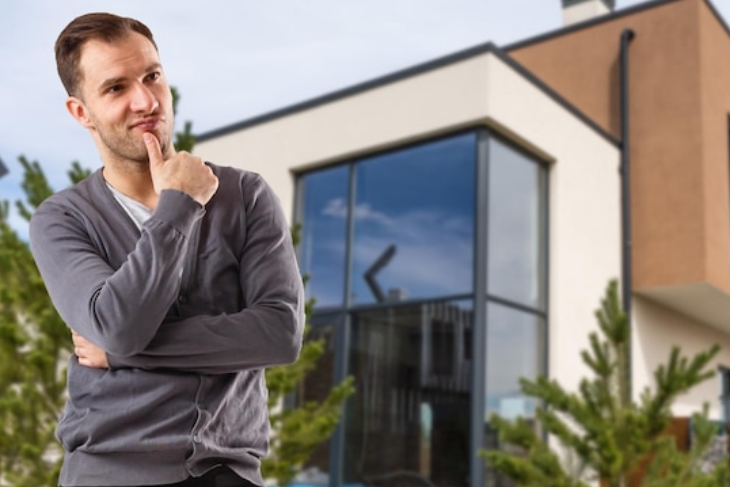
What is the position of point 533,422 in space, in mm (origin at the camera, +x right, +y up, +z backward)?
(1525, -1617, -7906)

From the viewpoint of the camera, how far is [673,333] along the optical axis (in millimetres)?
11254

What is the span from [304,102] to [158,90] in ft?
28.1

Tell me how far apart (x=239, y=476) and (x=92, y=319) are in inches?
10.4

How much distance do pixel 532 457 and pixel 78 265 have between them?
387 centimetres

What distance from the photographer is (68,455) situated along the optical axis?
1.07m

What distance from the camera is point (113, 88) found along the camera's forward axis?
1.03m

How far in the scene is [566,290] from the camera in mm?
8621

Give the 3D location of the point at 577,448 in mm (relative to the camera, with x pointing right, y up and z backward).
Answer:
(1097, -1058, -4518)

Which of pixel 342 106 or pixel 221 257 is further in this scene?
pixel 342 106

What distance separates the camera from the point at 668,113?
33.0ft

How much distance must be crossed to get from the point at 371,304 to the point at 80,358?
7341 mm

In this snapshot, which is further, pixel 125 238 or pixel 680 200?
pixel 680 200

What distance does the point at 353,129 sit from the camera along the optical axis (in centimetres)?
889

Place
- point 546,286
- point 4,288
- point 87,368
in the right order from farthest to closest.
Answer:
1. point 546,286
2. point 4,288
3. point 87,368

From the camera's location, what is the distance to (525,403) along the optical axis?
25.8 feet

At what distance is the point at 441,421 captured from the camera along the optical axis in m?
7.64

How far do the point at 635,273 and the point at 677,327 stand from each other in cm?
184

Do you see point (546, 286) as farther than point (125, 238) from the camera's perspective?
Yes

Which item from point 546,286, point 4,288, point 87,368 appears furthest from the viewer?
point 546,286

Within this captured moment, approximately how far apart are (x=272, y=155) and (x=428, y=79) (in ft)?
7.10

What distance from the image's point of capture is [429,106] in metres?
8.28

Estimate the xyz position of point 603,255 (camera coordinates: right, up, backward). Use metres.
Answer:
(2.60, -0.13, -9.57)
